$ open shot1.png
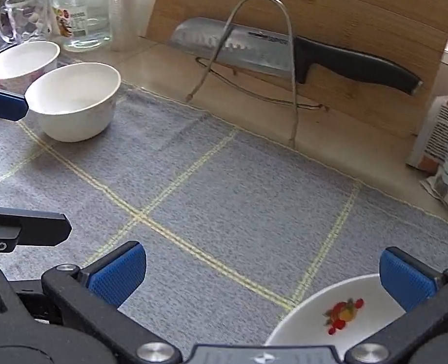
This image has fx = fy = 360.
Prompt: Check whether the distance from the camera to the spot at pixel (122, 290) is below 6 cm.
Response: No.

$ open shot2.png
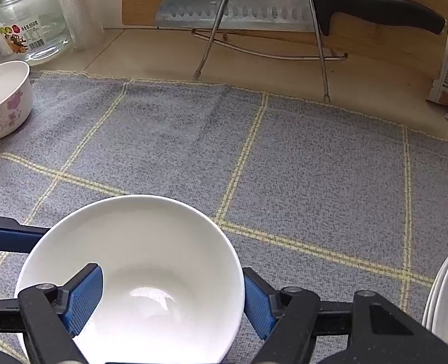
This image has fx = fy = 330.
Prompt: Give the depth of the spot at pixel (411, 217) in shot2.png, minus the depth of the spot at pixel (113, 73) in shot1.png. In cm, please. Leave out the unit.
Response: -14.5

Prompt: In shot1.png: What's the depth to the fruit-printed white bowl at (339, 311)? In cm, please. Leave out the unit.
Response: 21.6

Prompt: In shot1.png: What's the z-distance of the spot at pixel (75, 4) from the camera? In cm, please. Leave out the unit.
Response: 48.8

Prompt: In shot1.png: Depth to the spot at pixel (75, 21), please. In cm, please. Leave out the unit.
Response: 50.6

